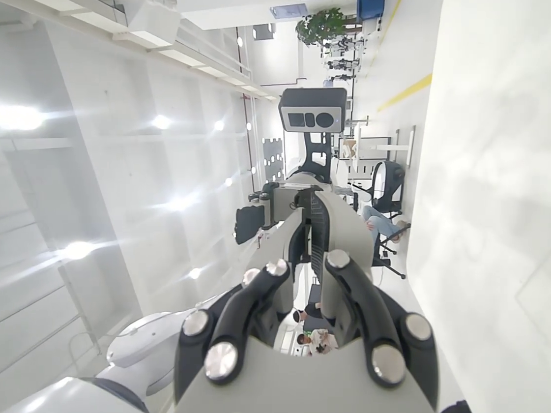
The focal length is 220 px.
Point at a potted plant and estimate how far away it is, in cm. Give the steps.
Position in the image: (328, 23)
Edges: (298, 36), (346, 17)
Span in the image = sqrt((346 - 298)**2 + (36 - 17)**2) = 52 px
Real span ~ 106.9 cm
Depth = focal length * real span / span in the image = 220 * 106.9 / 52 = 452.3 cm
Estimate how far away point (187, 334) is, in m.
0.068
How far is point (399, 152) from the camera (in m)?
3.006
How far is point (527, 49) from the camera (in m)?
0.205
